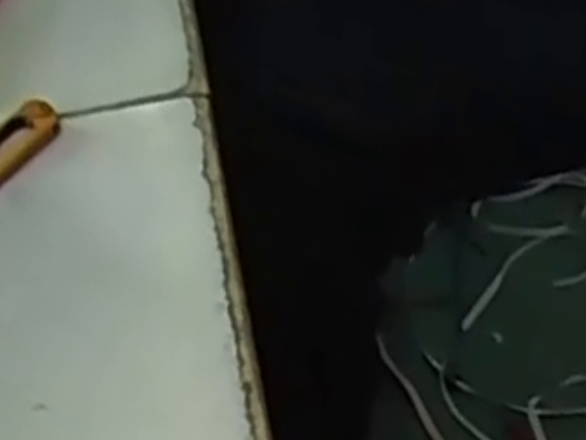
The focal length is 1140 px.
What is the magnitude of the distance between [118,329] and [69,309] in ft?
0.075

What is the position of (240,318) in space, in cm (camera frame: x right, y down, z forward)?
(-1.9, 3.6, 42.6)

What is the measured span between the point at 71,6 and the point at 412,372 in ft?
2.619

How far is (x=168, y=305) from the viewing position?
0.437 meters

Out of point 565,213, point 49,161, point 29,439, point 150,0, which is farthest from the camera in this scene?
point 565,213

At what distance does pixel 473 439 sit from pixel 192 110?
0.837 metres

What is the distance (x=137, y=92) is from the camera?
0.535 metres

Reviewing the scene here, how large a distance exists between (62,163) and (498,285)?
0.914 m

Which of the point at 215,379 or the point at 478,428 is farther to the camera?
the point at 478,428

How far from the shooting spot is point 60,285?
1.486 feet

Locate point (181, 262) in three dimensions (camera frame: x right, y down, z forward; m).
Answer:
(-0.043, 0.017, 0.449)

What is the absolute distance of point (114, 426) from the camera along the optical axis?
40.3cm

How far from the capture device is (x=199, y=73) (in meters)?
0.519

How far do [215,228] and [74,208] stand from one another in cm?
6.2

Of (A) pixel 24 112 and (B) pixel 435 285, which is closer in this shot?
(A) pixel 24 112

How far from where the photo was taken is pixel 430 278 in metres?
1.309

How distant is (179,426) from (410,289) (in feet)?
3.030

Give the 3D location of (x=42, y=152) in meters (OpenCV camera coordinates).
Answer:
(-0.104, -0.028, 0.497)

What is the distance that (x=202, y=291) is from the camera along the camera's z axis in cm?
43.7

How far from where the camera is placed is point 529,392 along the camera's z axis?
1.259 m

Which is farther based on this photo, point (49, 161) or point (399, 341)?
point (399, 341)

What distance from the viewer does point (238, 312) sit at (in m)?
0.427

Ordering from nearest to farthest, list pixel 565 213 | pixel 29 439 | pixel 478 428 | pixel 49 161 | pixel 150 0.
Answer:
pixel 29 439 < pixel 49 161 < pixel 150 0 < pixel 478 428 < pixel 565 213
